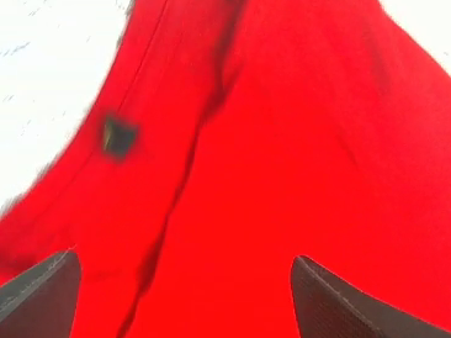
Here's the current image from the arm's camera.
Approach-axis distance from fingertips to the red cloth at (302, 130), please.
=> 93mm.
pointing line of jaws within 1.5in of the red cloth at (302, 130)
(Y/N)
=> N.
